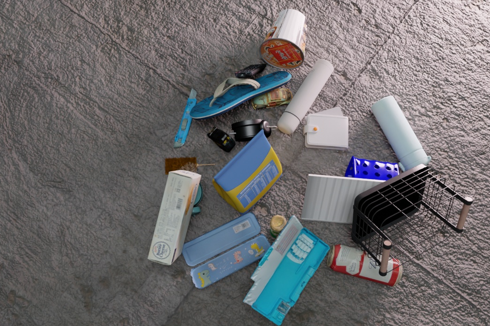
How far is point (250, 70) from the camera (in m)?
1.11
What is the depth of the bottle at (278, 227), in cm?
103.5
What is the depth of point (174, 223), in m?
0.97
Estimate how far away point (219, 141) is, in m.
1.09
